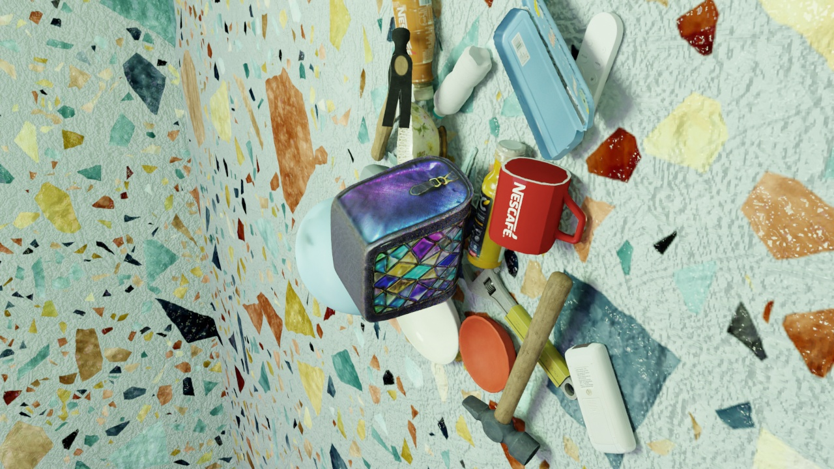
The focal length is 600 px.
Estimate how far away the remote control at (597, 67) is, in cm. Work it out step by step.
Edge pixels: (614, 13), (594, 109)
True span parallel to the image plane ~ 11.2 cm
Apparent span = sqrt((614 - 594)**2 + (109 - 13)**2) = 98 px
Distance = focal length * true span / apparent span = 600 * 11.2 / 98 = 68.6 cm
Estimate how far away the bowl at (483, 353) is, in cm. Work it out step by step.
Edge pixels: (474, 314), (500, 391)
True span parallel to the image plane ~ 12.6 cm
Apparent span = sqrt((500 - 474)**2 + (391 - 314)**2) = 81 px
Distance = focal length * true span / apparent span = 600 * 12.6 / 81 = 93.3 cm
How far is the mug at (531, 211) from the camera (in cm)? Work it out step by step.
Edge pixels: (536, 159), (536, 255)
True span parallel to the image plane ~ 12.0 cm
Apparent span = 255 - 159 = 96 px
Distance = focal length * true span / apparent span = 600 * 12.0 / 96 = 75.0 cm
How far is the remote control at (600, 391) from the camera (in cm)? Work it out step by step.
Edge pixels: (583, 344), (617, 453)
True span parallel to the image plane ~ 14.5 cm
Apparent span = sqrt((617 - 583)**2 + (453 - 344)**2) = 114 px
Distance = focal length * true span / apparent span = 600 * 14.5 / 114 = 76.3 cm
